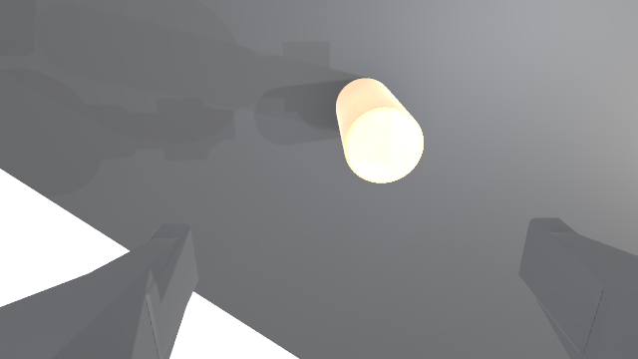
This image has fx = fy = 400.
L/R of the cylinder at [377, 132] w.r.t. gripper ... right
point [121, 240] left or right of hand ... left
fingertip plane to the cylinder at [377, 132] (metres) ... 0.088
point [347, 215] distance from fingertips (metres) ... 0.190
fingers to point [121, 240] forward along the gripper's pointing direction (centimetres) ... 17.3
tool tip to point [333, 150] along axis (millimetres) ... 172
